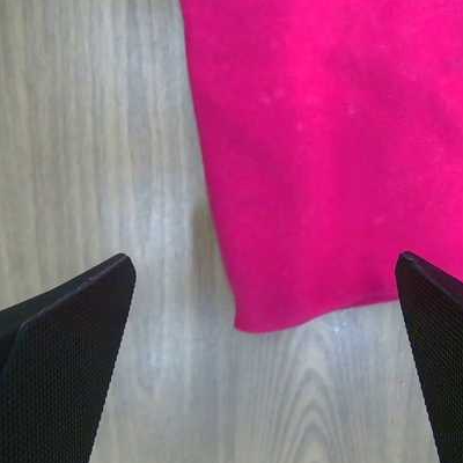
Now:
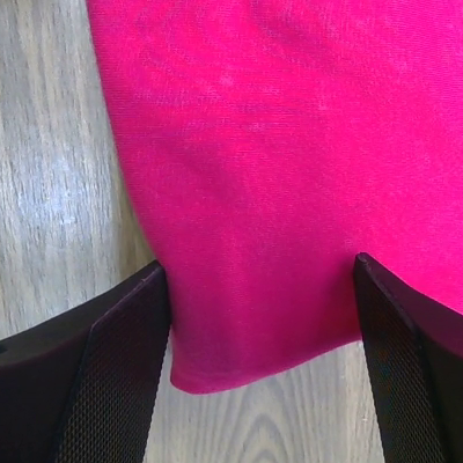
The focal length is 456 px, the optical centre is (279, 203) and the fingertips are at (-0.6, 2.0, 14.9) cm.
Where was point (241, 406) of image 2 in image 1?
[293, 359]
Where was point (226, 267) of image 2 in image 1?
[280, 234]
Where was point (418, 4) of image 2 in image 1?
[428, 29]
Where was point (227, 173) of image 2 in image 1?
[278, 160]
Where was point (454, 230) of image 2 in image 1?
out of view
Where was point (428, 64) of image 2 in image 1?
[437, 74]
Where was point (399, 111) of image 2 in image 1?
[415, 112]
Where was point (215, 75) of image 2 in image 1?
[271, 89]
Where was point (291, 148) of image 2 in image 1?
[328, 143]
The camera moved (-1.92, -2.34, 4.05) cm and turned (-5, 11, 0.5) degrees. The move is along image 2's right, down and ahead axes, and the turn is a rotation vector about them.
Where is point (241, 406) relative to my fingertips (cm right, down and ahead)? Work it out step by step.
Same point in image 1: (293, 359)
Lens distortion: small
With the camera's turn undone = (293, 359) rotated by (5, -11, -0.5) degrees = (207, 317)
Parallax in y = 317 − 406 = -89 px
Pixels from centre = 317 − 203 = 114 px
Depth = (focal length × move down − pixels from centre × move ahead) / parallax = (456 × (-2.34) − 114 × 4.05) / (-89) = (-1067.04 − 461.7) / (-89) = -1528.74 / (-89) = 17.2 cm
Right of the camera = (x − centre x) × depth / focal length = (241 − 279) × 17.2 / 456 = -1.4 cm
Down from the camera = (y − centre y) × depth / focal length = (406 − 203) × 17.2 / 456 = 7.7 cm
From the fingertips = (right, down, depth) − fingertips = (-1.4, 7.7, 17.2) − (-0.6, 2.0, 14.9) = (-0.8, 5.7, 2.3) cm
Is that point where the fingertips would close? no
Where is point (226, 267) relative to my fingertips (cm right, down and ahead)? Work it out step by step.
Same point in image 1: (280, 234)
Lens distortion: small
With the camera's turn undone = (280, 234) rotated by (5, -11, -0.5) degrees = (192, 195)
Parallax in y = 195 − 267 = -72 px
Pixels from centre = 195 − 203 = -8 px
Depth = (focal length × move down − pixels from centre × move ahead) / parallax = (456 × (-2.34) − (-8) × 4.05) / (-72) = (-1067.04 − (-32.4)) / (-72) = -1034.64 / (-72) = 14.4 cm
Right of the camera = (x − centre x) × depth / focal length = (226 − 279) × 14.4 / 456 = -1.7 cm
Down from the camera = (y − centre y) × depth / focal length = (267 − 203) × 14.4 / 456 = 2.0 cm
From the fingertips = (right, down, depth) − fingertips = (-1.7, 2.0, 14.4) − (-0.6, 2.0, 14.9) = (-1.1, 0.0, -0.5) cm
Is that point where the fingertips would close? yes
